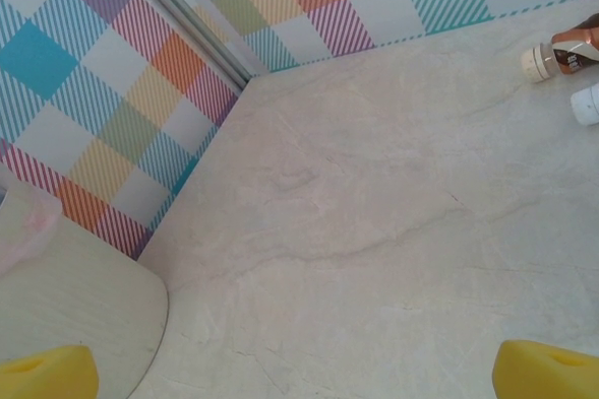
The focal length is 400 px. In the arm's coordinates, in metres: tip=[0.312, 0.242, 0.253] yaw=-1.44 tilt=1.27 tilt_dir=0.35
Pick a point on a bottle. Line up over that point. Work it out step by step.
Bottle: at (587, 45)
Going straight down, the gripper lands: below the picture
Error right in the picture: about 0.172 m
Error up in the picture: about 0.297 m
Picture right, in the arm's axes = (cos(yaw), sin(yaw)) = (cos(-1.44), sin(-1.44)) = (0.130, -0.991)
Picture up, in the arm's axes = (-sin(yaw), cos(yaw)) = (0.991, 0.130)
Move = error right * picture right + error up * picture up = 0.172 * (0.130, -0.991) + 0.297 * (0.991, 0.130) = (0.317, -0.132) m
New position = tip + move = (0.312, 0.242) + (0.317, -0.132) = (0.629, 0.110) m
Length of the move = sqrt(0.317^2 + (-0.132)^2) = 0.343 m
Lined up before moving (within 0.02 m)? 0.343 >= 0.02, so no
